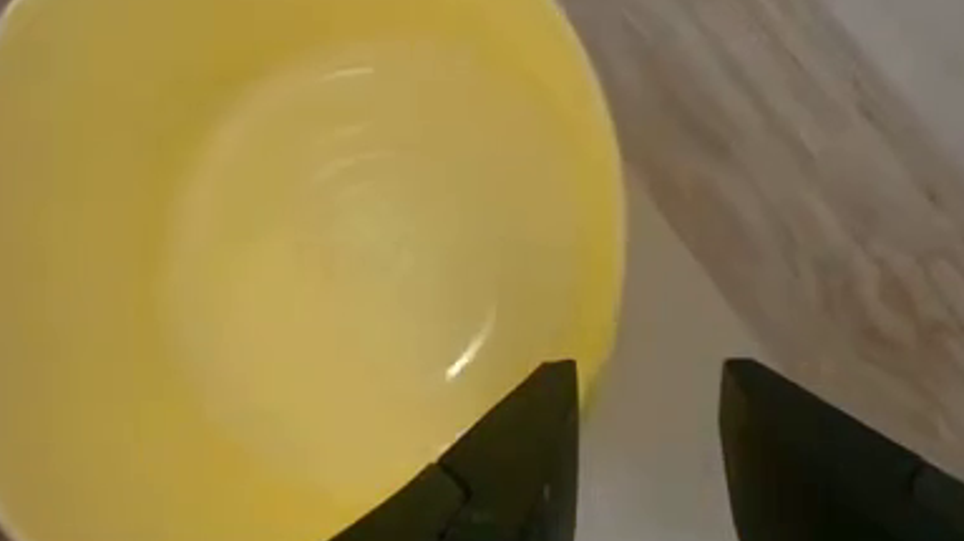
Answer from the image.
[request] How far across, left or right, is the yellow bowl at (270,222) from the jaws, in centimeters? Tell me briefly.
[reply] Just about 6.9 cm left.
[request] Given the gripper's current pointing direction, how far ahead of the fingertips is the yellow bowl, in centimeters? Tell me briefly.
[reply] Looks like 5.1 cm.
